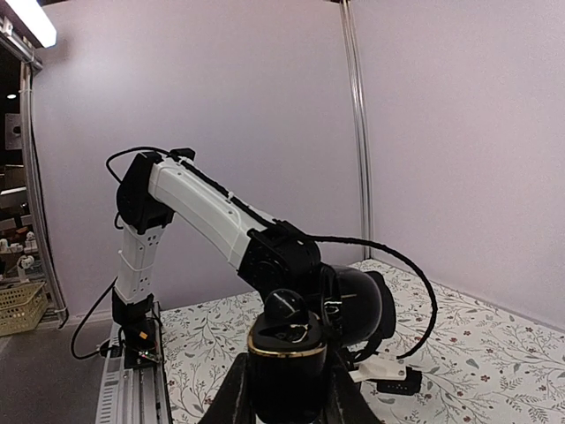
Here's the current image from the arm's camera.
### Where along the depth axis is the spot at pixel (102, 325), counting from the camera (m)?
0.659 m

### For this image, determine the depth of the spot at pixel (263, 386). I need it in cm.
7.5 cm

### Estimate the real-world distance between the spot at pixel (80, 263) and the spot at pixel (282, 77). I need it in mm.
806 mm

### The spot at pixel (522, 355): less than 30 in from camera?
Yes

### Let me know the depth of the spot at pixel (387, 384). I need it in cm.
29.2 cm

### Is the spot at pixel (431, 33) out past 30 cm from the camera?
Yes

